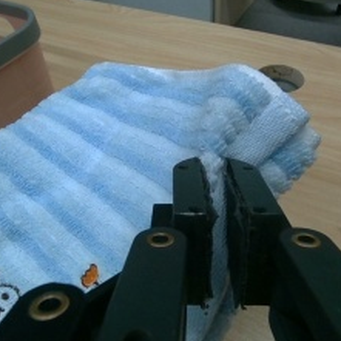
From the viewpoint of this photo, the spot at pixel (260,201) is 3.2 inches away.
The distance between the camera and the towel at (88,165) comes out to 6.1 inches.
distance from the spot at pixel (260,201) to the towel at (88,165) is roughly 3.7 inches
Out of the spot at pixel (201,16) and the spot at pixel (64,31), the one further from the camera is the spot at pixel (201,16).
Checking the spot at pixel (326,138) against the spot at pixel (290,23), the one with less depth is the spot at pixel (326,138).
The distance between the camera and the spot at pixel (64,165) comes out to 6.1 inches.
